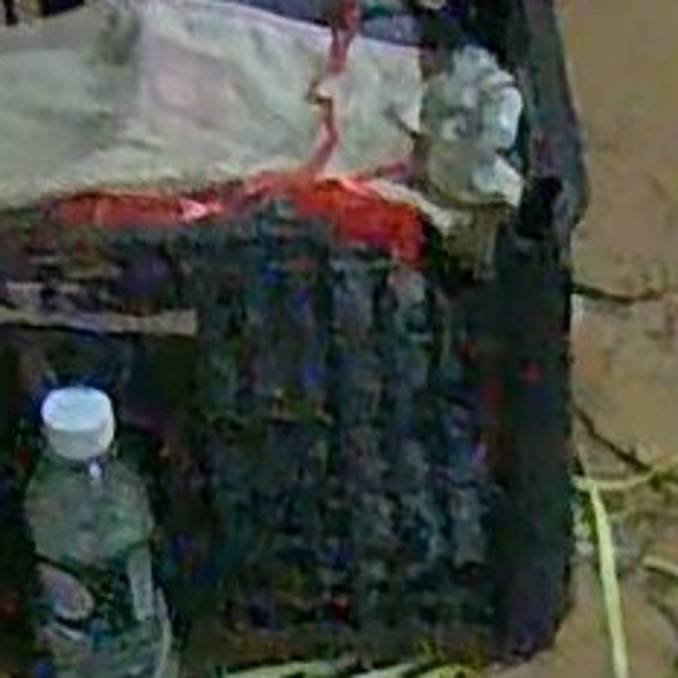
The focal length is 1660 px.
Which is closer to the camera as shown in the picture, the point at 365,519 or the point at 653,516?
the point at 365,519

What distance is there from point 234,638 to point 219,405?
0.526 ft

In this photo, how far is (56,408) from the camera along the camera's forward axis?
0.755 metres

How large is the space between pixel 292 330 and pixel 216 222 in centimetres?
6.4

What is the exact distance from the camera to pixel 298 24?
3.076ft

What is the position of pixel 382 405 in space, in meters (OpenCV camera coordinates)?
(0.021, 0.033, 0.825)

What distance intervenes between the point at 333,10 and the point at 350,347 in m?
0.254

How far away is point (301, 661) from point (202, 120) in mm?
299

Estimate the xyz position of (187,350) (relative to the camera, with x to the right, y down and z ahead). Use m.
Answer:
(-0.072, 0.006, 0.792)

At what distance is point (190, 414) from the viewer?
32.30 inches

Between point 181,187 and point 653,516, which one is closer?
point 181,187

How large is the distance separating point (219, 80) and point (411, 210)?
175 millimetres

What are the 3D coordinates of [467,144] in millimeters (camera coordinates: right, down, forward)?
(66, -102, 872)

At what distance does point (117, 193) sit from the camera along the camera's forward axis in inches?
31.22

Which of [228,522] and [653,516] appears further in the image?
[653,516]

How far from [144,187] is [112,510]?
0.514 ft

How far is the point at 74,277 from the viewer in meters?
0.784

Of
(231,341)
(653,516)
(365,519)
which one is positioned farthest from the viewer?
(653,516)

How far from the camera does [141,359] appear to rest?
2.617ft

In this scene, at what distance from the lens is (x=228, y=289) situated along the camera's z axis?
0.772m

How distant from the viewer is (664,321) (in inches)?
43.52

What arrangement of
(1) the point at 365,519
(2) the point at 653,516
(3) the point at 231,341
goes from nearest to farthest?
(3) the point at 231,341 < (1) the point at 365,519 < (2) the point at 653,516

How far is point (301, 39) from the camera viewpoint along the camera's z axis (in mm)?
924
